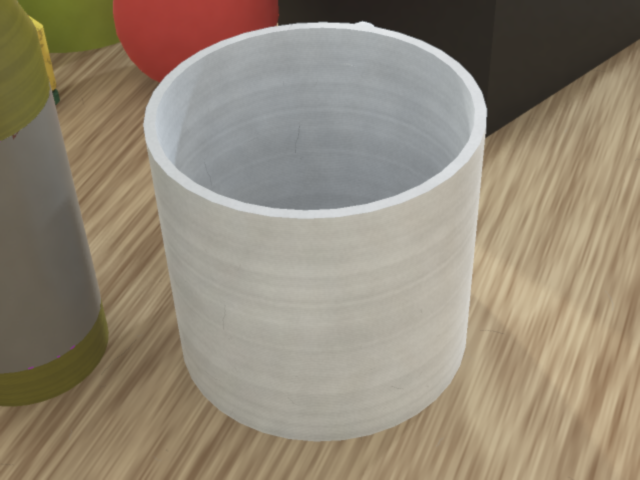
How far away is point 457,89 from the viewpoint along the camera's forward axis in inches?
11.24

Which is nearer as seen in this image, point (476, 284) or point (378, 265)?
point (378, 265)

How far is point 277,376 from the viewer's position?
0.911ft

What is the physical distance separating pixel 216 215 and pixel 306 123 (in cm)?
8.8

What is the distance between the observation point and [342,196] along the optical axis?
345 millimetres

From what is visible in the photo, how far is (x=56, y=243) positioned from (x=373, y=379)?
9.4 cm

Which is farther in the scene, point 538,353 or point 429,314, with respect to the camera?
point 538,353

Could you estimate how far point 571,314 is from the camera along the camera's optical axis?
0.328 meters

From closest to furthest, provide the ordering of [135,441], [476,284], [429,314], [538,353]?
1. [429,314]
2. [135,441]
3. [538,353]
4. [476,284]

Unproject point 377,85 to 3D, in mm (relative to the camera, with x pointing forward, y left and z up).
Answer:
(312, -17, 47)

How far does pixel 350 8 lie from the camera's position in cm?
42.1

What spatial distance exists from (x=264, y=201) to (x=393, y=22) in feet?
0.353

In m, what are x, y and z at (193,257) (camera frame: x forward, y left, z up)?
(0.265, 0.033, -0.004)

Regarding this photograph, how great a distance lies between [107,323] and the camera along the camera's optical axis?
1.087 ft

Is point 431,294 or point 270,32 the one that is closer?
point 431,294

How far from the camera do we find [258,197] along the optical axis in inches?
13.36

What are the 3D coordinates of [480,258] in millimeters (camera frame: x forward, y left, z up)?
(349, -54, -6)

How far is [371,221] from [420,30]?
0.174m

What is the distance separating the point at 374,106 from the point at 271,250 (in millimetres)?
88

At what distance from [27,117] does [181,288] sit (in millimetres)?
62

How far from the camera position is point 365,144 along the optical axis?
32.9 cm

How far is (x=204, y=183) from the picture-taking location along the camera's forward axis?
31.8 cm

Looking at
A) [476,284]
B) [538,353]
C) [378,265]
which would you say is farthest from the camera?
[476,284]
